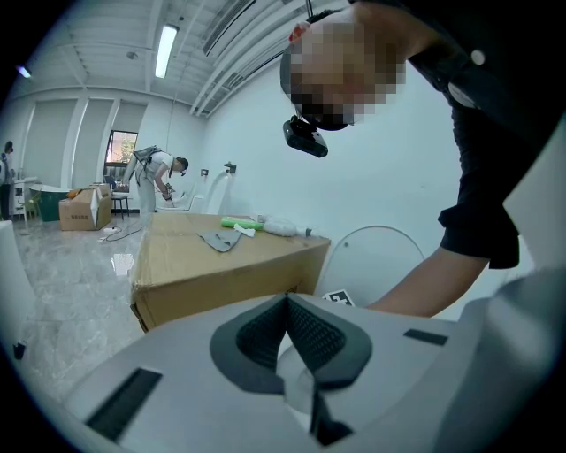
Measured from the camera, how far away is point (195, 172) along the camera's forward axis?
2.622m

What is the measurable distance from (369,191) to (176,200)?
2847 millimetres

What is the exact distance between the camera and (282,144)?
0.966m

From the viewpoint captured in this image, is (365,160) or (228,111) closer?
(365,160)

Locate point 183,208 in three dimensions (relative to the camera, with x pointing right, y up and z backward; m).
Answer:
(-1.573, 0.297, -1.797)

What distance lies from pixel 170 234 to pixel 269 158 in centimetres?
96.4

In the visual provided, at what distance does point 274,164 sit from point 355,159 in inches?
24.90

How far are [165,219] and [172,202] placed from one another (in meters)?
1.960

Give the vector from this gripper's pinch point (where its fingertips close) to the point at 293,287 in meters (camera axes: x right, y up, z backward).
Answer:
(0.034, -0.214, -0.453)

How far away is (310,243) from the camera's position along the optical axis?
0.634 meters

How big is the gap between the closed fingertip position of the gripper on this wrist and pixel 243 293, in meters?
0.296

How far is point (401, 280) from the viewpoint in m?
0.329

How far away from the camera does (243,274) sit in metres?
0.332

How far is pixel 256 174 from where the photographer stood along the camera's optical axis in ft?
3.851

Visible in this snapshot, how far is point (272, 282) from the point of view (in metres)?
0.438

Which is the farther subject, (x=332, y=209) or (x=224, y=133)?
(x=224, y=133)

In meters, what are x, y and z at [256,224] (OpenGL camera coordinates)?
(-0.144, 0.015, -0.680)

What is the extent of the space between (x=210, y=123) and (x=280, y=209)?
2946mm

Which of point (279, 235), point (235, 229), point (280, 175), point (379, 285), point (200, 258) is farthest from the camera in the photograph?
point (280, 175)

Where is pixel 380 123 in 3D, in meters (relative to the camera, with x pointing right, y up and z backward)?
(0.515, 0.553, -0.507)

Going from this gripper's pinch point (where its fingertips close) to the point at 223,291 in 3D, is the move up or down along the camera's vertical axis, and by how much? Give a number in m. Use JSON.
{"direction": "down", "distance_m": 0.104}

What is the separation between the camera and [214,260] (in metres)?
0.315

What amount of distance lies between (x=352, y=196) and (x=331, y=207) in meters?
0.131

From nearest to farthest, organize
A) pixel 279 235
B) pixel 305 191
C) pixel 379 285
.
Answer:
pixel 379 285, pixel 279 235, pixel 305 191

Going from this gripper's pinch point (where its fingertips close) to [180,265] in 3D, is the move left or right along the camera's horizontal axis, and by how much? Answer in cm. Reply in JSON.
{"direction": "left", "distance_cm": 24.0}

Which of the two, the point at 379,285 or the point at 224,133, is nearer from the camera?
the point at 379,285

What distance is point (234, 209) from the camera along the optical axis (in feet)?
4.670
